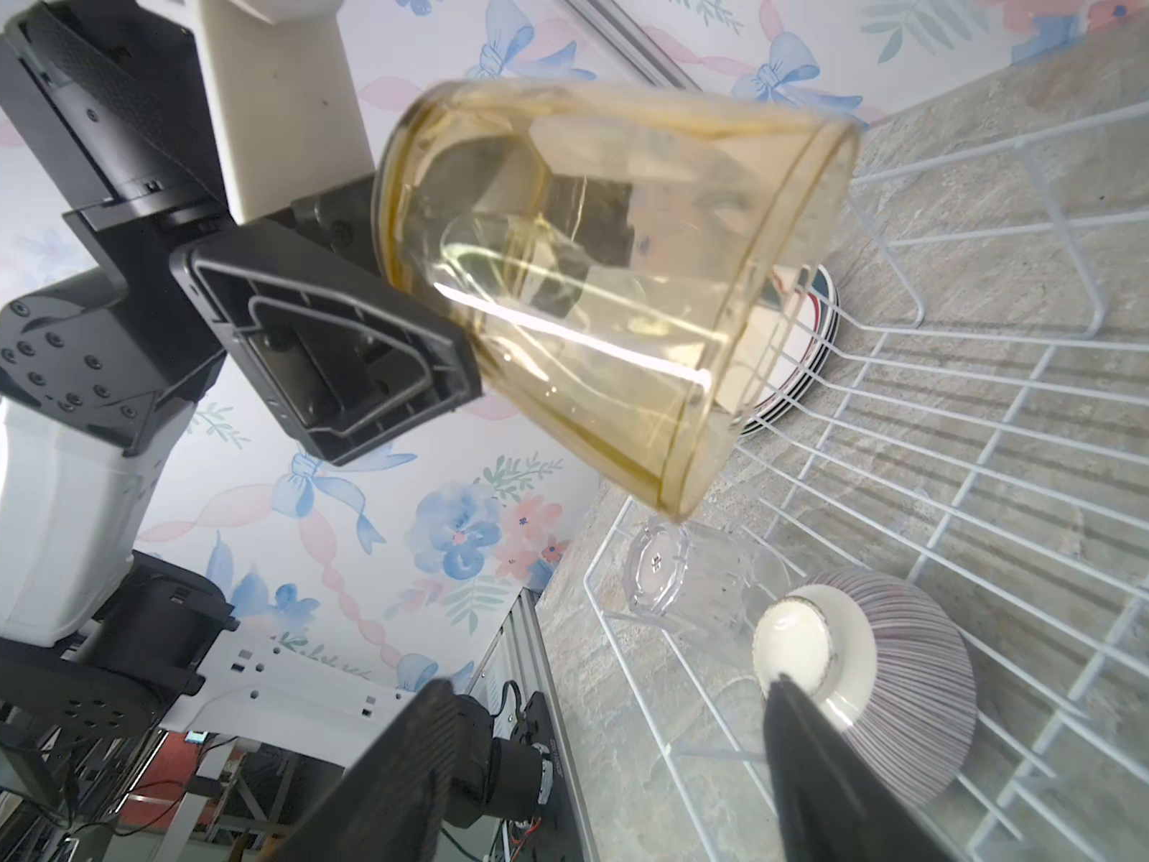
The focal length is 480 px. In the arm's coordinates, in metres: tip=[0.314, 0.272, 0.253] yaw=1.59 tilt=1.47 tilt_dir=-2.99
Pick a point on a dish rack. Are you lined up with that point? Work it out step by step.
Dish rack: at (1084, 471)
Spot straight below the gripper: below the picture
Offset right in the picture ≈ 0.097 m
Offset up in the picture ≈ 0.136 m
Picture right, in the arm's axes = (cos(yaw), sin(yaw)) = (cos(1.59), sin(1.59)) = (-0.019, 1.000)
Picture up, in the arm's axes = (-sin(yaw), cos(yaw)) = (-1.000, -0.019)
Move = offset right · picture right + offset up · picture up = 0.097 · (-0.019, 1.000) + 0.136 · (-1.000, -0.019) = (-0.138, 0.094) m
New position = tip + move = (0.314, 0.272) + (-0.138, 0.094) = (0.176, 0.366) m
Length of the move = √((-0.138)² + 0.094²) = 0.167 m
Lined up (within 0.02 m)? 0.167 ≥ 0.02, so no
